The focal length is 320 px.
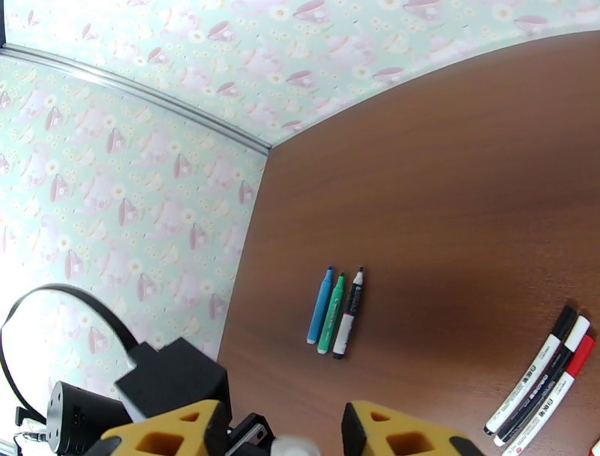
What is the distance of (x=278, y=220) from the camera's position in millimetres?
685

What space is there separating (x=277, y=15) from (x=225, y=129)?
0.418 m

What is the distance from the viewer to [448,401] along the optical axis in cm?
27.7

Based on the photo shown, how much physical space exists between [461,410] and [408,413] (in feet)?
0.227

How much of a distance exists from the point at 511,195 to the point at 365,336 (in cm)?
26.0

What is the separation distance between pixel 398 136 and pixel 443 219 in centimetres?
17.7

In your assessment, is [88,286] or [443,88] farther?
[88,286]

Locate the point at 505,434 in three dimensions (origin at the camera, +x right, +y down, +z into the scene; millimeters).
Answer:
(200, 170, 199)

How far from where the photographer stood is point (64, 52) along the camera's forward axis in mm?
504

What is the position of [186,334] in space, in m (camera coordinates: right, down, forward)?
(-0.268, 0.208, 0.756)

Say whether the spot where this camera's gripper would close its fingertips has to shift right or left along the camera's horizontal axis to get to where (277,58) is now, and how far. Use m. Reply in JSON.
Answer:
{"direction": "left", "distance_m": 0.030}

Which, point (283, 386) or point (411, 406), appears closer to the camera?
point (411, 406)

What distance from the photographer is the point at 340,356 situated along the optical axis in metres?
0.417

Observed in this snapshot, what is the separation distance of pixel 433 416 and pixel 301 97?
25.88 inches

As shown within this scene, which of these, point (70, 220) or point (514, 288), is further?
point (70, 220)

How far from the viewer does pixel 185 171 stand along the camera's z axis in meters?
0.770

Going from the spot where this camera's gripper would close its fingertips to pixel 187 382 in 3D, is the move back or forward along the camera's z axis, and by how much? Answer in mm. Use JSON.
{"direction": "forward", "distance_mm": 23}

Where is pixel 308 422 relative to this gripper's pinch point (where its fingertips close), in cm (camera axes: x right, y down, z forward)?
(2.3, 20.9, 34.0)

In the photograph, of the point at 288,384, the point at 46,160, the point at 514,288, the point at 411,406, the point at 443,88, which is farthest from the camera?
the point at 46,160

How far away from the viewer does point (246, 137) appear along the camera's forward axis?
842mm

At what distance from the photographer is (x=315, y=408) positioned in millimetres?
431

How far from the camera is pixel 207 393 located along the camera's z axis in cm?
11.0

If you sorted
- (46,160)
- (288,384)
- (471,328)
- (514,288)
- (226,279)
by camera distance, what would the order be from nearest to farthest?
(514,288) < (471,328) < (288,384) < (46,160) < (226,279)

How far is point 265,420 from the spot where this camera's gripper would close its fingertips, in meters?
0.114

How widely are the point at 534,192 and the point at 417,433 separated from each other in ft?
1.050

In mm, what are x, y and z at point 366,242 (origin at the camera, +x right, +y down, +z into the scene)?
(109, -14, 457)

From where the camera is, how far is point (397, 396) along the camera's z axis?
1.091ft
